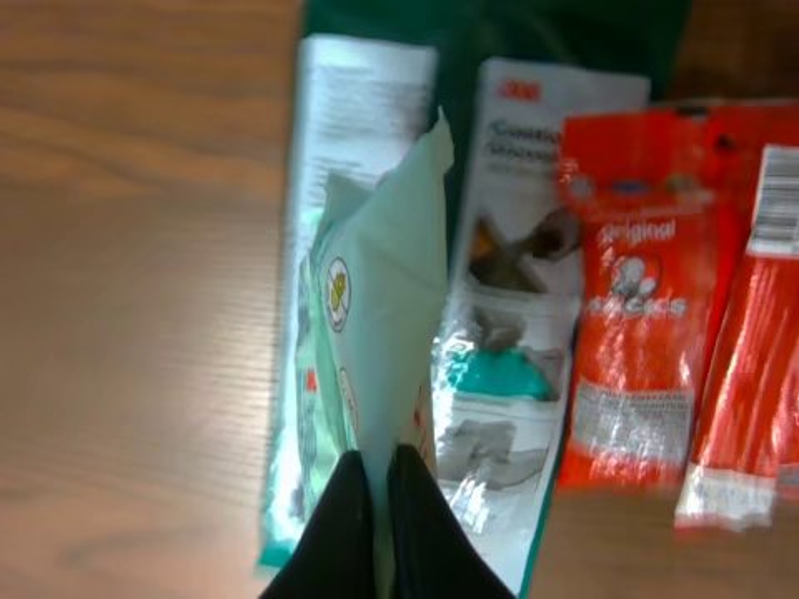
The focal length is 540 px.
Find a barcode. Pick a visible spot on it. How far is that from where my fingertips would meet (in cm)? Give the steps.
Where the fingertips would meet: pixel (366, 495), depth ≈ 9.5 cm
Barcode: pixel (778, 233), depth ≈ 16.7 cm
Ahead = object depth - fingertip depth = 16.7 - 9.5 = 7.2 cm
Right of the fingertips ≈ 12.8 cm
Down from the fingertips ≈ -5.5 cm
Total distance = sqrt(ahead^2 + right^2 + down^2) = sqrt(7.2^2 + 12.8^2 + (-5.5)^2) = 15.7 cm
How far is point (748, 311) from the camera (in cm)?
17.8
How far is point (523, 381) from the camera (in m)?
0.218
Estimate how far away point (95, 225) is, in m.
0.253
